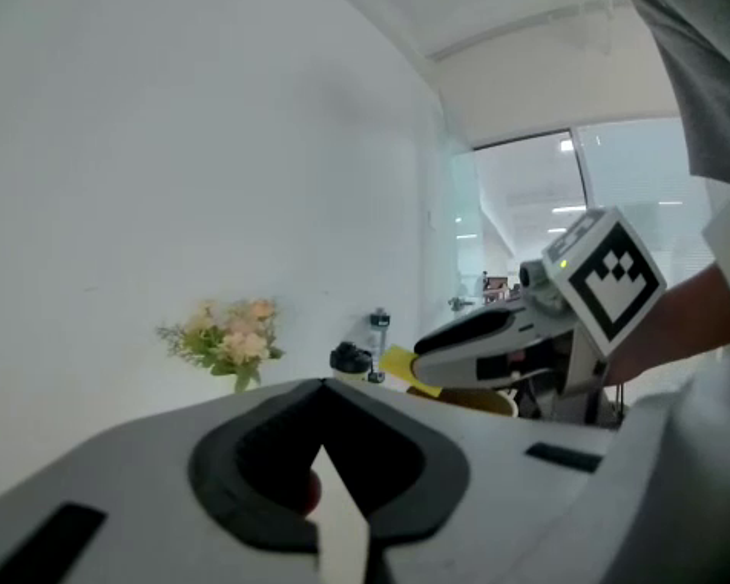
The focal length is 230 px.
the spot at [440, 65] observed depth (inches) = 55.9
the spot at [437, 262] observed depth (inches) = 49.6
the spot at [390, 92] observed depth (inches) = 34.9
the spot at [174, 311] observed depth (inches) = 13.7
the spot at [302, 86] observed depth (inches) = 20.5
